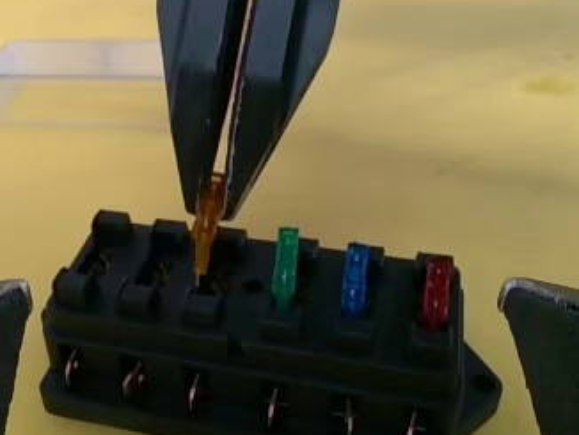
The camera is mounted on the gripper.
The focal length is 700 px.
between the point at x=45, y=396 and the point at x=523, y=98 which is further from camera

The point at x=523, y=98.

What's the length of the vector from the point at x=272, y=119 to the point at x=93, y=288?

2 inches.

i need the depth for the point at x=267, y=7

5 inches.

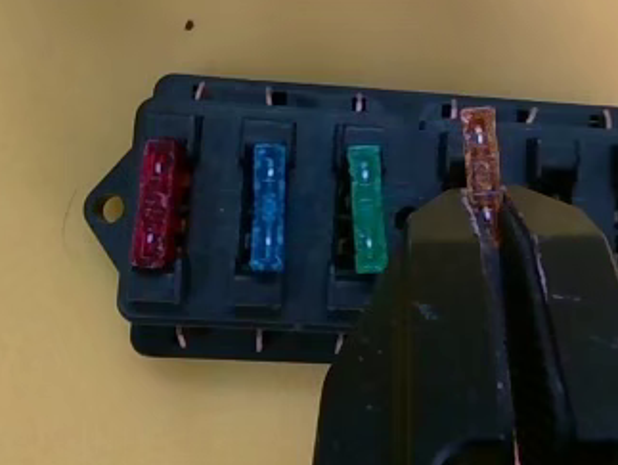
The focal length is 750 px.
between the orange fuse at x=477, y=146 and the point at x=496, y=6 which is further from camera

The point at x=496, y=6.

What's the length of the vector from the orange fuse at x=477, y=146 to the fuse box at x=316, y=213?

1 inch.

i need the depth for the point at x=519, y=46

6 inches.

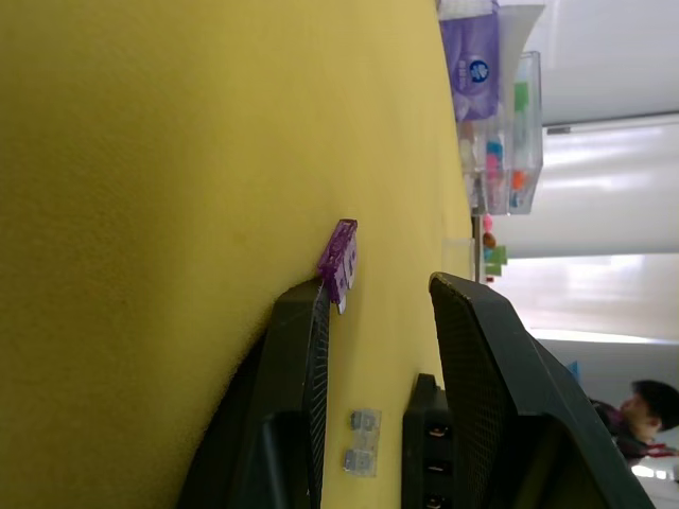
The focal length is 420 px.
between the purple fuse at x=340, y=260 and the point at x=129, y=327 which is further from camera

The purple fuse at x=340, y=260.

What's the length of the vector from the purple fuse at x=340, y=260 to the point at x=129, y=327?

2 inches.

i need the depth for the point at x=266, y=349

3 inches.

